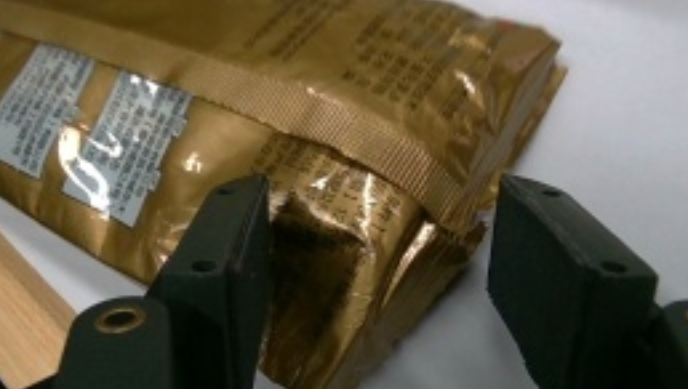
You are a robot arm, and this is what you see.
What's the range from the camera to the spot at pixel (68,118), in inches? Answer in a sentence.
The camera sees the spot at pixel (68,118) at a depth of 5.4 inches.
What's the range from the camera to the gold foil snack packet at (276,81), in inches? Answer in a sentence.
The camera sees the gold foil snack packet at (276,81) at a depth of 4.8 inches.
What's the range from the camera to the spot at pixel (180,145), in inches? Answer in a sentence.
The camera sees the spot at pixel (180,145) at a depth of 4.9 inches.
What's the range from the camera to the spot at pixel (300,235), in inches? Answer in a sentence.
The camera sees the spot at pixel (300,235) at a depth of 3.8 inches.
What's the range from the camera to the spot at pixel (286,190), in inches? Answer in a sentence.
The camera sees the spot at pixel (286,190) at a depth of 3.9 inches.
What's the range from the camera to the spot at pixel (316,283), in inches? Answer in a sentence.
The camera sees the spot at pixel (316,283) at a depth of 3.7 inches.
